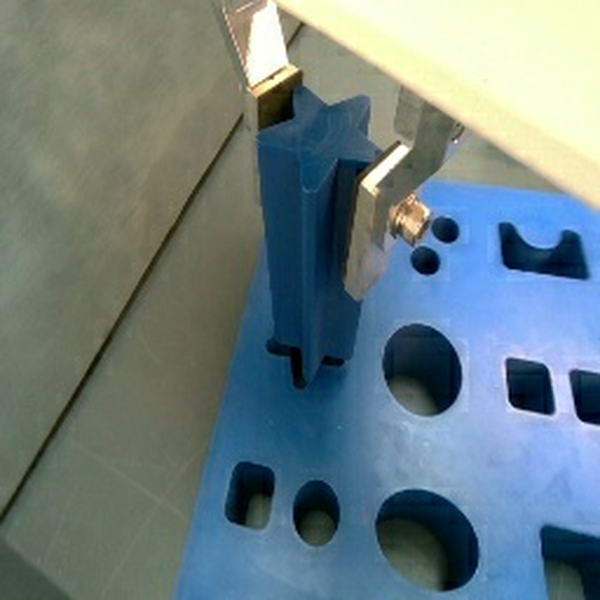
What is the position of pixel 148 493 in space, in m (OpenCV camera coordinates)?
(-0.093, 0.092, 0.234)

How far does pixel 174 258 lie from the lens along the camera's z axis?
1.051 feet

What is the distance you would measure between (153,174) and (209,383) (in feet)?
0.505

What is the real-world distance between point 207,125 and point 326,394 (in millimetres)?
259

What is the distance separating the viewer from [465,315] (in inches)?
8.54

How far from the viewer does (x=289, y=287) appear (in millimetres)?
153

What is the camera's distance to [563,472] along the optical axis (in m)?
0.175

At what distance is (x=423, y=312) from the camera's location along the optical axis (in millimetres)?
220

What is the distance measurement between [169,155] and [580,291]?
32.3 cm

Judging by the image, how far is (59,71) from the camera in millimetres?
280

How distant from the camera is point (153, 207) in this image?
0.320m

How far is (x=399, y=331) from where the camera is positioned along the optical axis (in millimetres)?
218

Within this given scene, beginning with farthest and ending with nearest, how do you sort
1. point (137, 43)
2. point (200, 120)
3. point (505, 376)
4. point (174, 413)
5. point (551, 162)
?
point (200, 120) > point (137, 43) > point (174, 413) > point (505, 376) > point (551, 162)

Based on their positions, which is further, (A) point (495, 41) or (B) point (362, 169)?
(B) point (362, 169)

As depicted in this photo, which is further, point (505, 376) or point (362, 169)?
point (505, 376)

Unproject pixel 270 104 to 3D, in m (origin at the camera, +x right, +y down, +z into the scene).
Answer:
(-0.008, -0.054, 0.133)

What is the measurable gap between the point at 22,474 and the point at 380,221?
26.4cm

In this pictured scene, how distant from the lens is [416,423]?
7.51 inches

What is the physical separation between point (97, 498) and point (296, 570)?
14.6 centimetres

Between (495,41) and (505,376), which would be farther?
(505,376)

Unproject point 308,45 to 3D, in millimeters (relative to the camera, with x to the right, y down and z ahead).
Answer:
(19, -243, 460)

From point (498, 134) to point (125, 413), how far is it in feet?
0.858

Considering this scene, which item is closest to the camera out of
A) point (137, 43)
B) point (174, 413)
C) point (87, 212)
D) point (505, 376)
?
point (505, 376)
